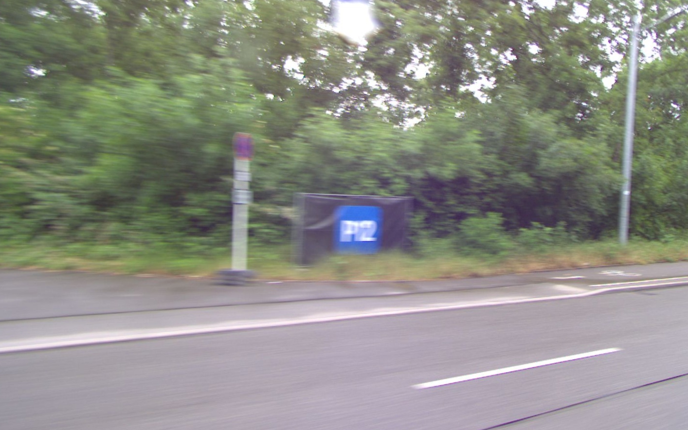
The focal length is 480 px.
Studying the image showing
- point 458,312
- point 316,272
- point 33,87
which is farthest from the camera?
point 33,87

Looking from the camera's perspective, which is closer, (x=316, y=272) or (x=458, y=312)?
(x=458, y=312)

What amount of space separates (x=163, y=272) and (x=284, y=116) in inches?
260

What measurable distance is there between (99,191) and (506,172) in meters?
12.1

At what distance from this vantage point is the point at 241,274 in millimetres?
10556

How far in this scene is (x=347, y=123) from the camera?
664 inches

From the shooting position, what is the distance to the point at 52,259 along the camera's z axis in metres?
12.5

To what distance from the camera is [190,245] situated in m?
12.6

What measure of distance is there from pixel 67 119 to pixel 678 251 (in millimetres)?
21989

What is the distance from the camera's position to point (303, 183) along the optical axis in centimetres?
1350

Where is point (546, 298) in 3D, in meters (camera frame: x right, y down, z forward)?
(4.15, 1.64, 9.44)

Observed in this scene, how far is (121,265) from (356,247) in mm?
5648

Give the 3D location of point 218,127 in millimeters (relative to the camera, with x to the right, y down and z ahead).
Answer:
(-3193, -2156, 12780)

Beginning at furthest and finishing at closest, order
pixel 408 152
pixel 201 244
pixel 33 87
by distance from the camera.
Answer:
pixel 33 87 → pixel 408 152 → pixel 201 244

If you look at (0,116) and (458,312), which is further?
(0,116)

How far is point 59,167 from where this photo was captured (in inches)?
566

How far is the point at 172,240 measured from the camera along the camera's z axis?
12.6 m

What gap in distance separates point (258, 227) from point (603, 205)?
15156 millimetres

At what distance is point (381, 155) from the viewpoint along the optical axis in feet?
44.4

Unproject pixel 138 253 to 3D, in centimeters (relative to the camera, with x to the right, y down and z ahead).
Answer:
(-499, 92, 1228)

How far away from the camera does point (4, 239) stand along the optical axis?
13.2 metres

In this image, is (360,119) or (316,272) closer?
(316,272)

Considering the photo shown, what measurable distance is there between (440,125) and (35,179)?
37.0ft
